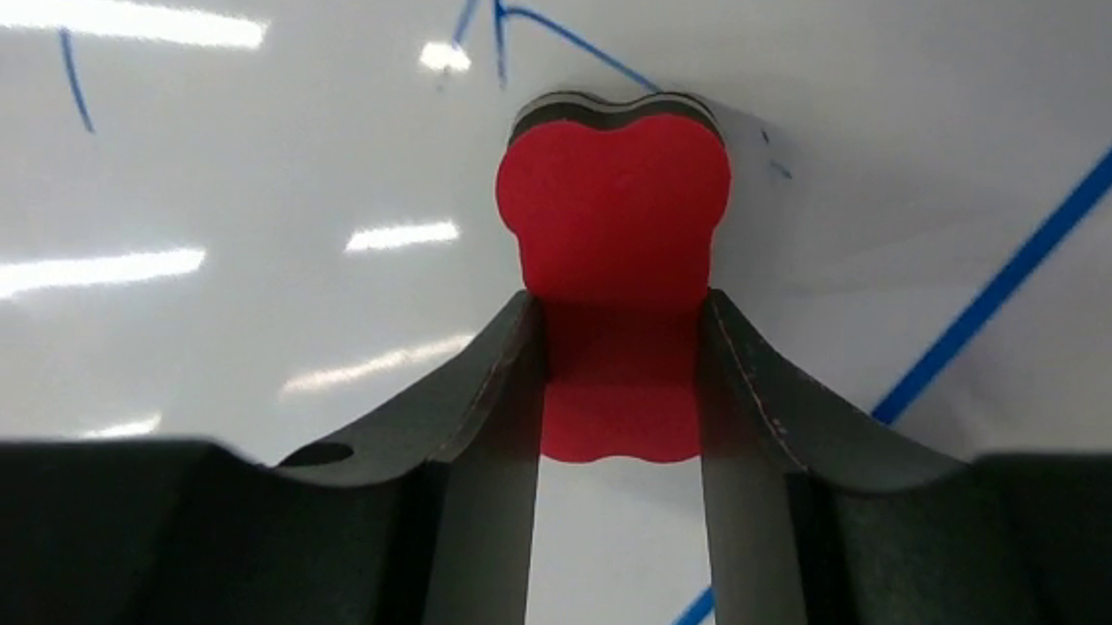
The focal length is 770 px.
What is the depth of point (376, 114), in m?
0.151
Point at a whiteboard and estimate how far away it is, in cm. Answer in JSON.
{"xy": [252, 238], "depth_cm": 16.3}
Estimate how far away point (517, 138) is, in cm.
12.9
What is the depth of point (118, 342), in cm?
17.2
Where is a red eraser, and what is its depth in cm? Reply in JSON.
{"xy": [613, 191], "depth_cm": 12.6}
